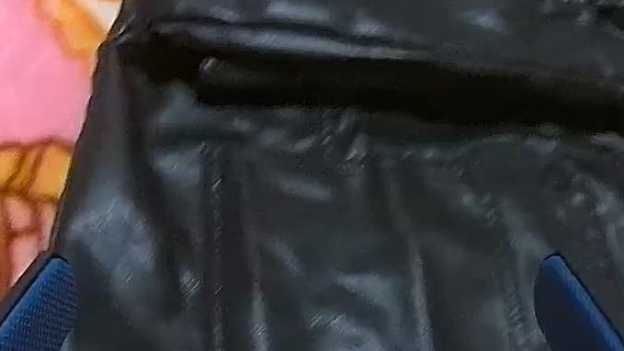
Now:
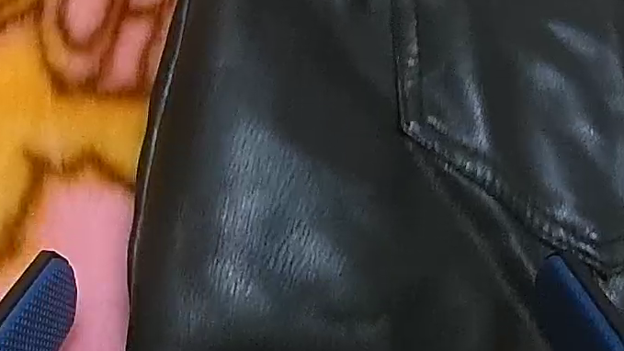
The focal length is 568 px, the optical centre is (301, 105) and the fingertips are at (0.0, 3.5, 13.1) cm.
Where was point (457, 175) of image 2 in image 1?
out of view
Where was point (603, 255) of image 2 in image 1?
out of view
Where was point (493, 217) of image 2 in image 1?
out of view
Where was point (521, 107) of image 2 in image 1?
out of view
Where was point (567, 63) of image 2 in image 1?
[368, 313]
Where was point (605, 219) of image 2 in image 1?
out of view
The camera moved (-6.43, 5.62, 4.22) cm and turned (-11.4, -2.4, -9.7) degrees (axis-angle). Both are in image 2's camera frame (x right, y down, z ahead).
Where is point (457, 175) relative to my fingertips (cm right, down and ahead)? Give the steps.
In image 1: out of view, so can't triangulate
Estimated depth ≈ 14.0 cm
Right of the camera ≈ 4.0 cm
Down from the camera ≈ 1.8 cm
Offset = (right, down, depth) − fingertips = (4.0, 1.8, 14.0) − (0.0, 3.5, 13.1) = (4.0, -1.7, 0.9) cm
Between the fingers? maybe
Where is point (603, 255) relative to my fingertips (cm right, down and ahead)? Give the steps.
In image 1: out of view, so can't triangulate
Estimated depth ≈ 13.9 cm
Right of the camera ≈ 8.5 cm
Down from the camera ≈ 4.2 cm
Offset = (right, down, depth) − fingertips = (8.5, 4.2, 13.9) − (0.0, 3.5, 13.1) = (8.5, 0.7, 0.8) cm
Between the fingers? no
